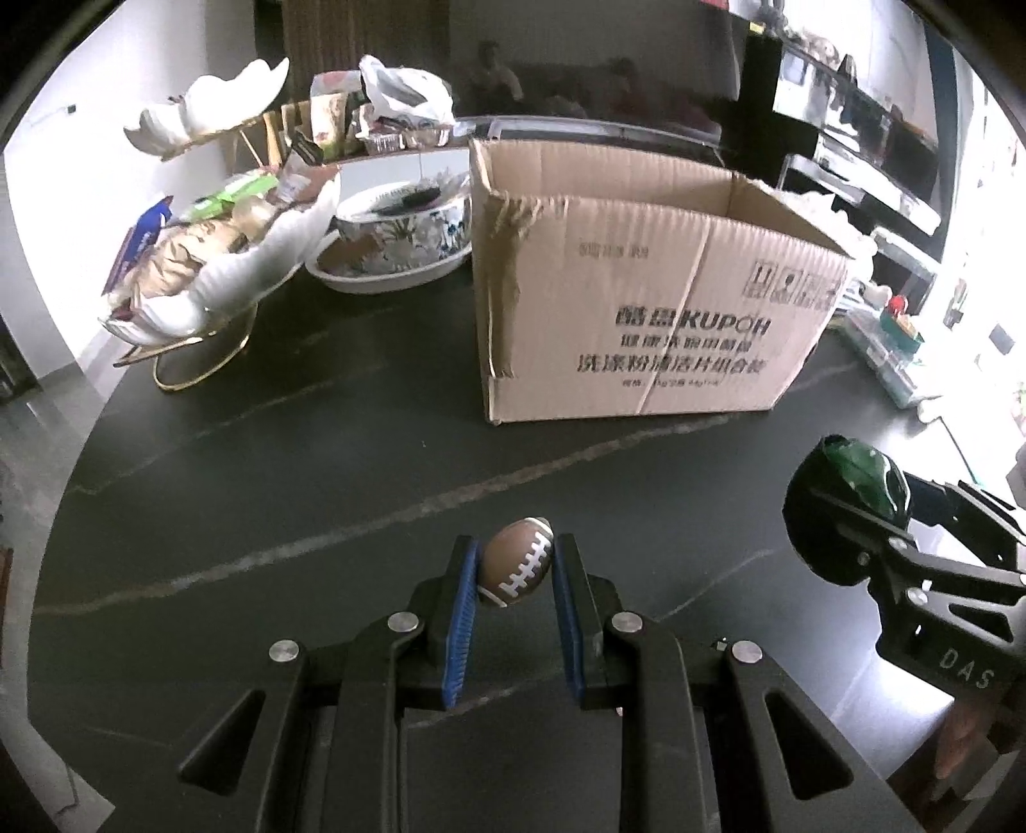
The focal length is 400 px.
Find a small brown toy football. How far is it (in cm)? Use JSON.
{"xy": [518, 569], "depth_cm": 10.6}
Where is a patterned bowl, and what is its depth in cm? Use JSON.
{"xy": [398, 238], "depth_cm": 33.1}
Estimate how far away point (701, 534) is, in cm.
21.5
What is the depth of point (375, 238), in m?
0.33
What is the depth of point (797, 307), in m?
0.18
